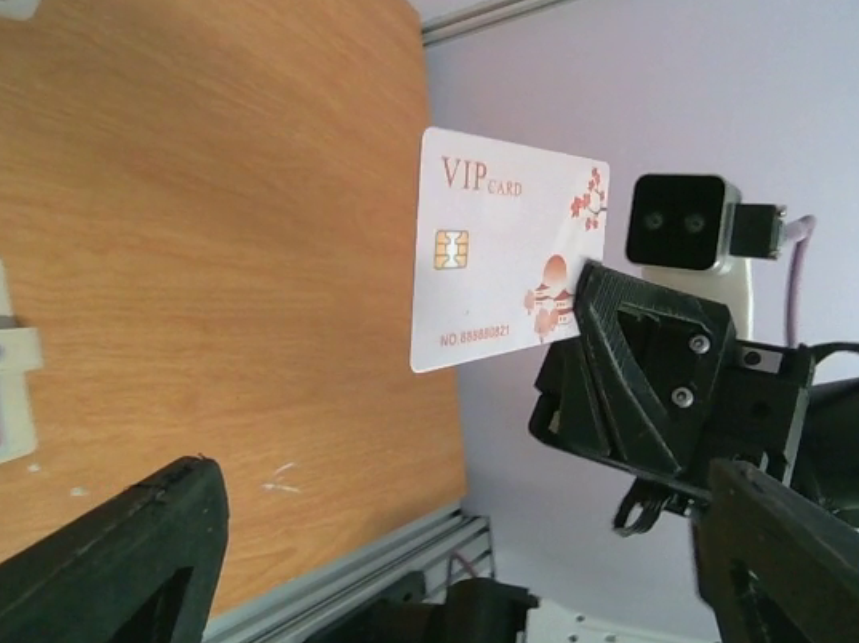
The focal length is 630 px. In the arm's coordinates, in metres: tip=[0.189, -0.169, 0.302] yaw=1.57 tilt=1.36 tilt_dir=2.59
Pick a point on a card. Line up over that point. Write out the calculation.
Card: pixel (512, 213)
Going straight down, the gripper lands: left of the image
Error right in the image ≈ 0.033 m
Error up in the image ≈ 0.075 m
Image right, in the arm's axes = (cos(yaw), sin(yaw)) = (cos(1.57), sin(1.57)) = (0.001, 1.000)
Image up, in the arm's axes = (-sin(yaw), cos(yaw)) = (-1.000, 0.001)
Move = error right · image right + error up · image up = 0.033 · (0.001, 1.000) + 0.075 · (-1.000, 0.001) = (-0.075, 0.033) m
Goal = tip + move = (0.189, -0.169) + (-0.075, 0.033) = (0.114, -0.136) m
Distance to move = √((-0.075)² + 0.033²) = 0.082 m
Lined up before moving (within 0.02 m)? 0.082 ≥ 0.02, so no
